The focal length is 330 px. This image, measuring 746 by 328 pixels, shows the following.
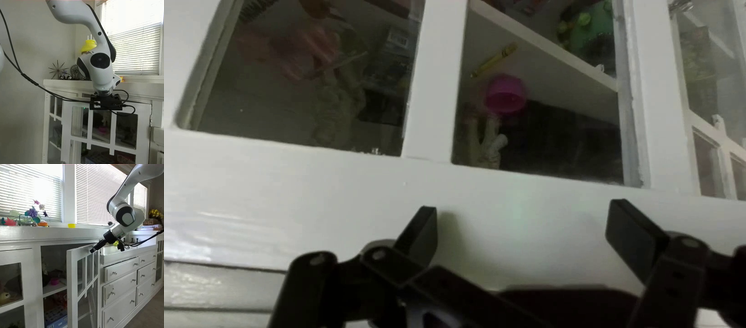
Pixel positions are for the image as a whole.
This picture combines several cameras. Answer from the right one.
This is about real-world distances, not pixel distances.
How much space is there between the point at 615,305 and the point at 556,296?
15mm

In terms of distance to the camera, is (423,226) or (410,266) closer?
(410,266)

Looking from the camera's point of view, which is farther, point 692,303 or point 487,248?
point 487,248

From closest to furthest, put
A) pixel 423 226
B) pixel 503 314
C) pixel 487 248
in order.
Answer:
pixel 503 314 < pixel 423 226 < pixel 487 248

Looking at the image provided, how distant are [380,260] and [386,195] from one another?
60 mm

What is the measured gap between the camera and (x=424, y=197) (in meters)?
0.169

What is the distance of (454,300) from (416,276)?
0.016m

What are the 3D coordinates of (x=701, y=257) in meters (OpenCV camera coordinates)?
(0.078, 0.029, 0.107)

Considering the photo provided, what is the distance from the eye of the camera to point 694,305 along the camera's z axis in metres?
0.080

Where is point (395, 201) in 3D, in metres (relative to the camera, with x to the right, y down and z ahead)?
(-0.031, 0.017, 0.166)

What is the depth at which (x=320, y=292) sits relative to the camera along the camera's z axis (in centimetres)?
9.1

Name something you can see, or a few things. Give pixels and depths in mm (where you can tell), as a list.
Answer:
- glass (563, 109)
- pink cup (506, 93): 478 mm

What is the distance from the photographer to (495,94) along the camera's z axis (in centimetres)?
48.1

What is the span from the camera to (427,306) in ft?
0.297

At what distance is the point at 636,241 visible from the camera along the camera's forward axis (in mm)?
135

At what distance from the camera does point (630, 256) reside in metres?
0.140

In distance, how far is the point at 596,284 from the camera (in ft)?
0.539
